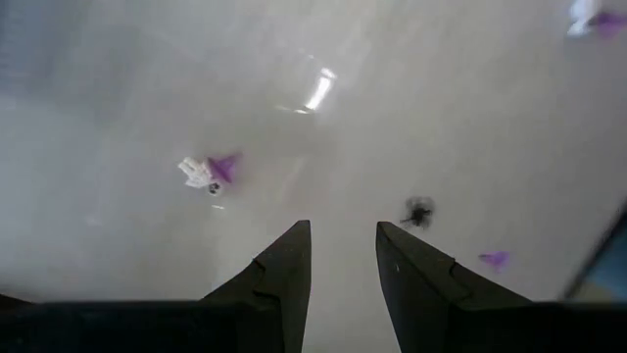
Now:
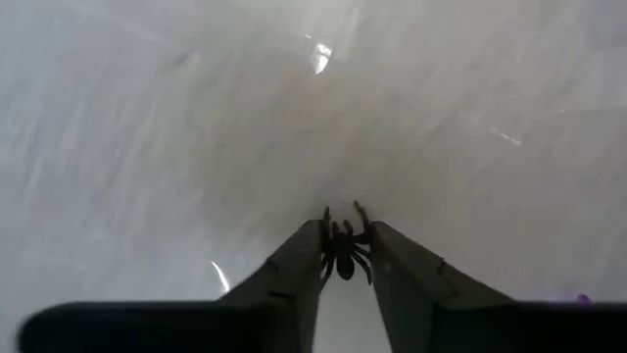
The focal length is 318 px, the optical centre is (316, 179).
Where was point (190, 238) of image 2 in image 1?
[356, 210]
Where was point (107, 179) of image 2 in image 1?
[336, 186]
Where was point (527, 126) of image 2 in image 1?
[474, 182]
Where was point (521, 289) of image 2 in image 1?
[469, 247]
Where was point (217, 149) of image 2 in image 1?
[372, 180]
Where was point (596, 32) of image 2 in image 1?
[498, 152]
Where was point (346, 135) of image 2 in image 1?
[413, 179]
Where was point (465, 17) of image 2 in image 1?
[455, 144]
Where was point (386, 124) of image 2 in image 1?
[426, 177]
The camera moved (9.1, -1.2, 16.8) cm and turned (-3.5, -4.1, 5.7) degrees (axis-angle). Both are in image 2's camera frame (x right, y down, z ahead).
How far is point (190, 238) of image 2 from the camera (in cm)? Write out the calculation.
In image 1: (356, 210)
Lens distortion: small
With the camera's turn undone = (356, 210) rotated by (3.5, 4.1, -5.7) degrees = (381, 185)
Shift in x = 381 - 190 = 191 px
Pixels from centre = 381 - 316 = 65 px
Depth = (focal length * move right - pixels from centre * move ahead) / shift = (318 * 9.1 - 65 * 16.8) / 191 = (2893.8 - 1092) / 191 = 1801.8 / 191 = 9.4 cm
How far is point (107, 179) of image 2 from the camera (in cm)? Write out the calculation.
In image 1: (336, 186)
Lens distortion: small
With the camera's turn undone = (336, 186) rotated by (3.5, 4.1, -5.7) degrees = (359, 163)
Shift in x = 359 - 107 = 252 px
Pixels from centre = 359 - 316 = 43 px
Depth = (focal length * move right - pixels from centre * move ahead) / shift = (318 * 9.1 - 43 * 16.8) / 252 = (2893.8 - 722.4) / 252 = 2171.4 / 252 = 8.6 cm
